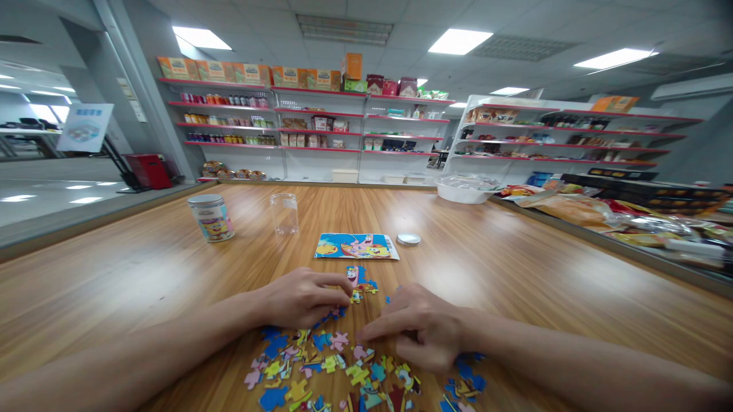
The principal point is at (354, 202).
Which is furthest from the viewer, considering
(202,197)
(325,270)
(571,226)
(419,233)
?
(571,226)

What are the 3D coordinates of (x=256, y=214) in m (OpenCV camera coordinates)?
(-0.287, 0.045, 0.522)

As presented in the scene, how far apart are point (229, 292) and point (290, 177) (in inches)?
117.93

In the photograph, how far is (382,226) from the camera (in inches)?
19.08

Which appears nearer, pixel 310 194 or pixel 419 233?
pixel 419 233

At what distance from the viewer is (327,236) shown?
42.1 cm

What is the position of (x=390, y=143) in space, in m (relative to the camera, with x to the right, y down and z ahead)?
(0.549, -1.223, 2.752)

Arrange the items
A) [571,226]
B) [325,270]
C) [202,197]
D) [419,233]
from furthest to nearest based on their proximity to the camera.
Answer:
[571,226], [419,233], [202,197], [325,270]

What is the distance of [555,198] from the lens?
0.65m

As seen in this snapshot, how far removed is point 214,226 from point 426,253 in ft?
1.46

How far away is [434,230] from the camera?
0.48 m

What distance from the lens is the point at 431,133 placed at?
2.97 meters

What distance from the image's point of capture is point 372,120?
257.9 cm

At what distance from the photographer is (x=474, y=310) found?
0.21 metres

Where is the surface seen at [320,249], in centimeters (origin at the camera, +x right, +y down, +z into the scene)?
(-6.9, 12.5, 36.6)

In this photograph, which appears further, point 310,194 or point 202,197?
point 310,194

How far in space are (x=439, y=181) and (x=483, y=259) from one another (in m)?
0.50

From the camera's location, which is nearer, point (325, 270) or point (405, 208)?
point (325, 270)

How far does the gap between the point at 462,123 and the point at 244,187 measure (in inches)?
126.67

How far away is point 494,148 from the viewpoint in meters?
3.10

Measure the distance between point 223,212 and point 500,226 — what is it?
2.316 ft

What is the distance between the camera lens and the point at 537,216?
578 millimetres

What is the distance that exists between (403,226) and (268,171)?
325.6cm
